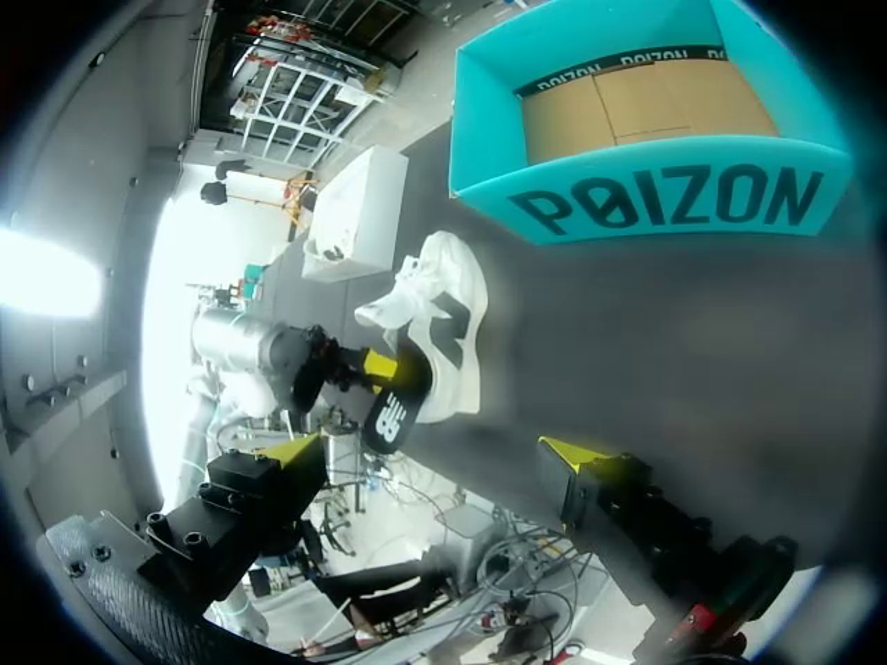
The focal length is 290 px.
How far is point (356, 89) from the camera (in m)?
2.357
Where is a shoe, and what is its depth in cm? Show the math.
Pixel: (435, 304)
Opposite edges: (402, 264), (479, 396)
Size in the image = √((479 - 402)² + (396 - 264)²) = 153 px
Actual size ≈ 22.2 cm
Depth = focal length · actual size / size in the image = 290 · 22.2 / 153 = 42.1 cm
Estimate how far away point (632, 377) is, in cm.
25.9
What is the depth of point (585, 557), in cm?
72.4
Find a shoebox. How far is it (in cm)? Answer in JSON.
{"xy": [611, 118], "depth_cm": 25.1}
